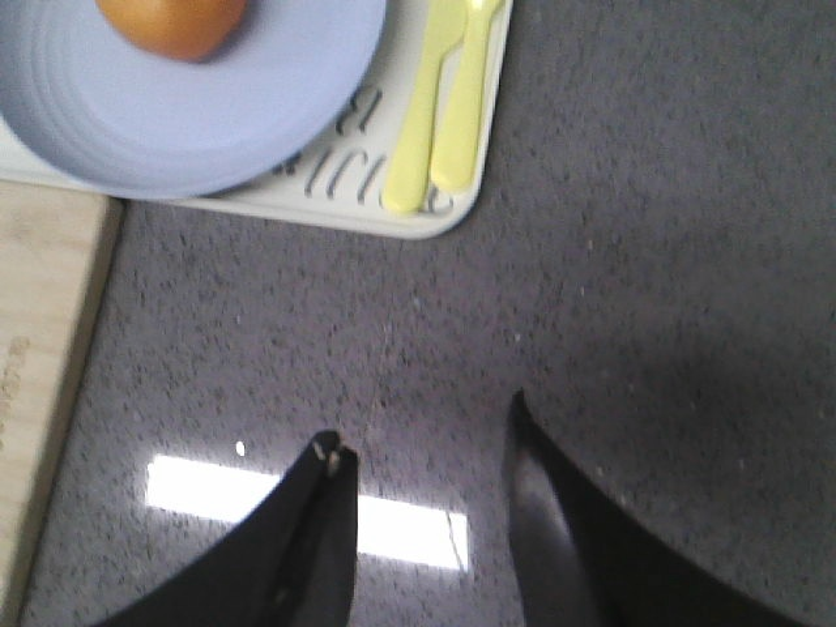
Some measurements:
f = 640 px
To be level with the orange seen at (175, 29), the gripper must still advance twenty-four centimetres.
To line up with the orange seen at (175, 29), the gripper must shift left.
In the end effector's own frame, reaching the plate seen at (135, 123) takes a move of sixteen centimetres left, four centimetres up and twenty-seven centimetres forward.
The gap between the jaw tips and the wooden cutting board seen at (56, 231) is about thirty-one centimetres.
